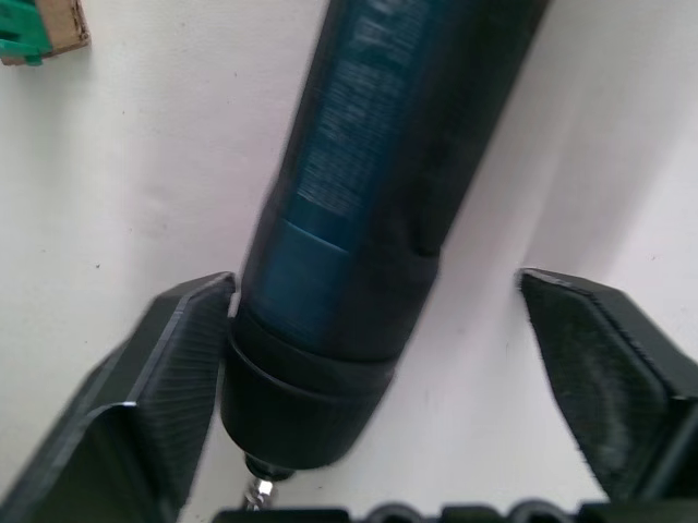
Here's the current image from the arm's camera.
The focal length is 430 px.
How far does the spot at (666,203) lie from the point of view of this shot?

about 9.7 cm

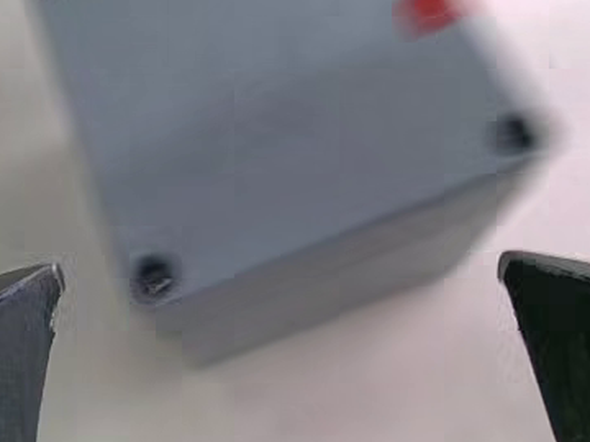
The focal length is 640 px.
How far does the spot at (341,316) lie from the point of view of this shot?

about 14.4 cm

